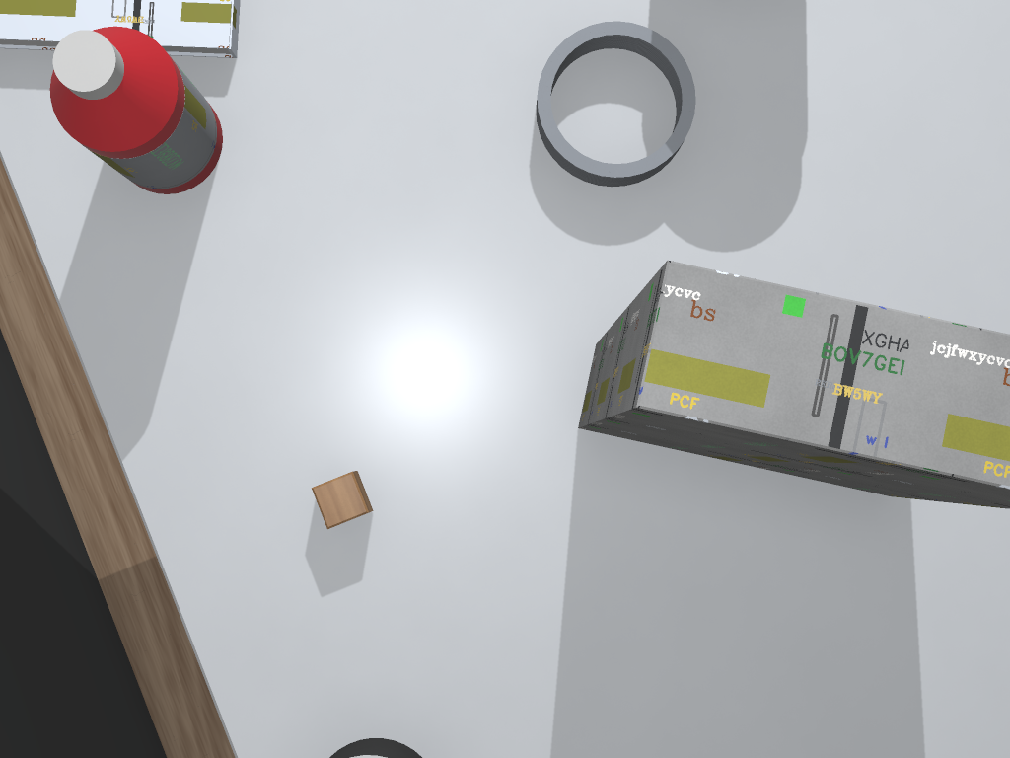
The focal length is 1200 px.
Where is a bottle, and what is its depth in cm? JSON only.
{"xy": [134, 109], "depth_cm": 59.9}
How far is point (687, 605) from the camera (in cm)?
69.9
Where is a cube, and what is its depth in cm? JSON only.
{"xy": [342, 499], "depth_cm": 67.7}
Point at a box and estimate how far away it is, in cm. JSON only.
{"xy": [807, 387], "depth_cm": 40.0}
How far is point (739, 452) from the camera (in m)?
0.564
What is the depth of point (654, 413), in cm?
41.0
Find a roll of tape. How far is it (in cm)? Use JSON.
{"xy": [637, 44], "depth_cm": 70.6}
